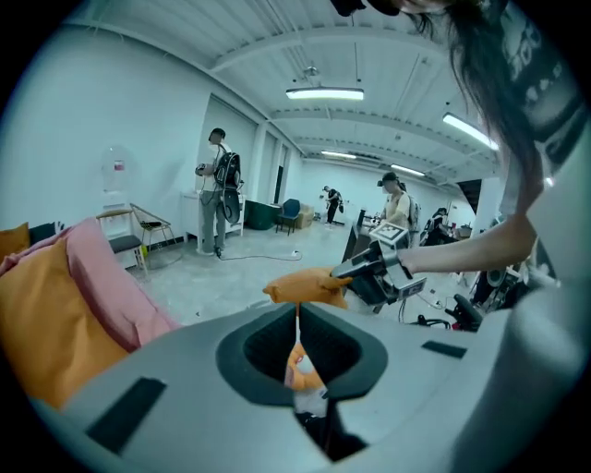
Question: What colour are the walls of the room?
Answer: The walls are white.

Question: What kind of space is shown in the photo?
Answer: A large indoor workspace

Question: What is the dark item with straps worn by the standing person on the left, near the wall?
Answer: It is a backpack.

Question: i need the depth for the spot at x=187, y=293
Report lengths in m. Digits only.
Answer: 1.01

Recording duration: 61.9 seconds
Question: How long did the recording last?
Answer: 61.9 seconds

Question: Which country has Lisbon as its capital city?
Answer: Portugal

Question: Depth-wise, the spot at x=280, y=126 or the small pillow seen at x=305, y=287: which comes first?
Answer: small pillow seen at x=305, y=287

